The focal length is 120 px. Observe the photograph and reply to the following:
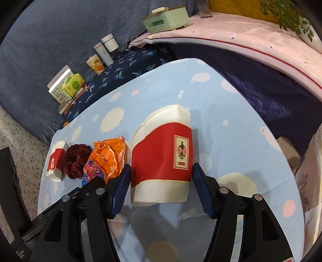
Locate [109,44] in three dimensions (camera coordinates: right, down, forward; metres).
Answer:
(-0.346, -0.601, 0.605)

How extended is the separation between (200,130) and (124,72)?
0.50 metres

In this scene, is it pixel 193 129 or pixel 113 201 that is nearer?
pixel 113 201

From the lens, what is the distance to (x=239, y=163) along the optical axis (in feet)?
0.36

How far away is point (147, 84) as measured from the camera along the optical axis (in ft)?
0.86

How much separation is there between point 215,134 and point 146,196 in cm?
10.1

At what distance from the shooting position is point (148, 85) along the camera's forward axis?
0.847ft

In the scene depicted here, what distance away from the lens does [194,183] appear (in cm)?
10.7

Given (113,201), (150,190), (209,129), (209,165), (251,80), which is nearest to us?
(113,201)

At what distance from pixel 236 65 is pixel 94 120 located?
520mm

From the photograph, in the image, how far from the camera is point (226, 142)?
5.01 inches

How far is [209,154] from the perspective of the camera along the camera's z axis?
0.420 ft

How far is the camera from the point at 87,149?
0.20 metres

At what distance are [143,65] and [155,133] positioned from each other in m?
0.53

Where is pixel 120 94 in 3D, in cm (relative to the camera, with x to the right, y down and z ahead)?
(-10.2, -10.1, 28.5)

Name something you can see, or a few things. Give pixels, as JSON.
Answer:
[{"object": "white trash bag", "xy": [309, 181]}]

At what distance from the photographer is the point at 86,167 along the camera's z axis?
173 mm

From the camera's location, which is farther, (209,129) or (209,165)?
(209,129)
